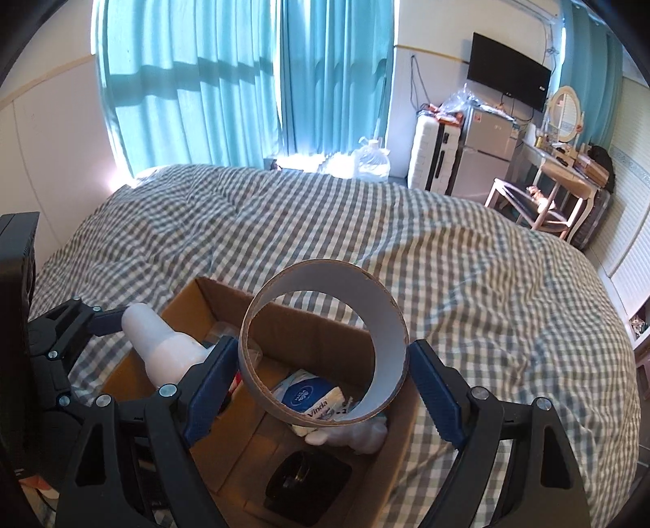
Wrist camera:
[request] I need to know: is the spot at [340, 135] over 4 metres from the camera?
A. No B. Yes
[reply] A.
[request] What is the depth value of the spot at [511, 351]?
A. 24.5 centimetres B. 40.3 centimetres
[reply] A.
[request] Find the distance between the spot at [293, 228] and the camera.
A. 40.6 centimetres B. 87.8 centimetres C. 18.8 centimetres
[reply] A.
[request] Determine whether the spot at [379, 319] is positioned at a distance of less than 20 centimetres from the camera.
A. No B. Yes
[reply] B.
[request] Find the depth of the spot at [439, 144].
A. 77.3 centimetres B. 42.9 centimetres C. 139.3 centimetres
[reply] C.
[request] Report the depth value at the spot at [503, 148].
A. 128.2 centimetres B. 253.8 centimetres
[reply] A.
